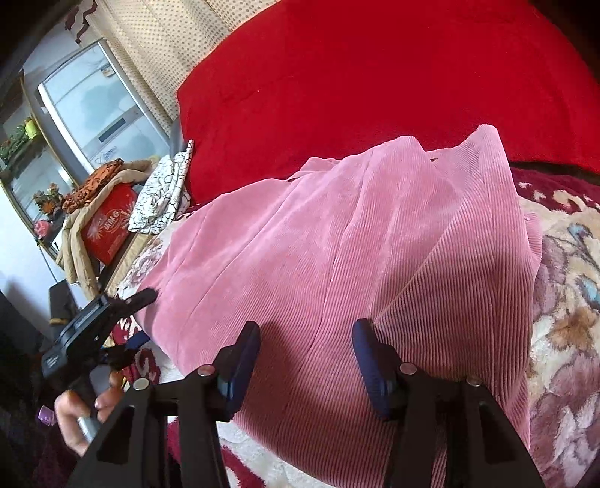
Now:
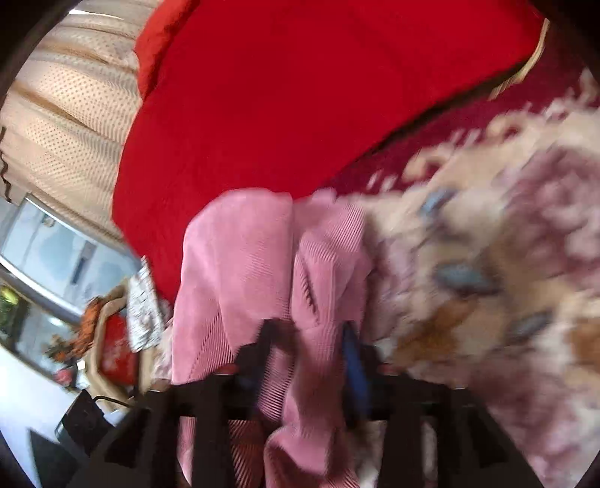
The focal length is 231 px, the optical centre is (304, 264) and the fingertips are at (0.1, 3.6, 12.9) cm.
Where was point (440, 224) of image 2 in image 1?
[580, 247]
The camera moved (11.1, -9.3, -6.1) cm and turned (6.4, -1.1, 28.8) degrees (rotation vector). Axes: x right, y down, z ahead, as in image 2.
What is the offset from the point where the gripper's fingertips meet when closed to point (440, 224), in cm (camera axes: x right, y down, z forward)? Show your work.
Match in image 1: (580, 247)
Lens distortion: too large to triangulate
Depth by eye ≈ 14.8 cm
Right of the camera ≈ 10.1 cm
Down from the camera ≈ -3.0 cm
Offset = (right, down, depth) - fingertips = (10.1, -3.0, 14.8) - (0.1, 3.6, 12.9) = (10.0, -6.6, 1.9) cm
Is that point where the fingertips would close? no
